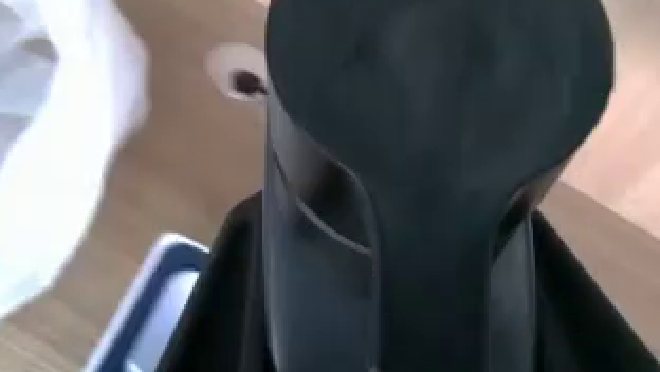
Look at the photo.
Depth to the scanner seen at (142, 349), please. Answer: 31.6 centimeters
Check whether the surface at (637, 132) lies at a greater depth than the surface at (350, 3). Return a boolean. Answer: True
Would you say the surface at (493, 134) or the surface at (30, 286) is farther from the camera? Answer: The surface at (30, 286)
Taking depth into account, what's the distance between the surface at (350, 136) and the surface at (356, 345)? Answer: 3.0 centimeters
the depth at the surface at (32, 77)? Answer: 44.9 centimeters
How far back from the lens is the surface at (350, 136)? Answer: 6.4 centimeters
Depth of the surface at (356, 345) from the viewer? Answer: 8.3 centimeters
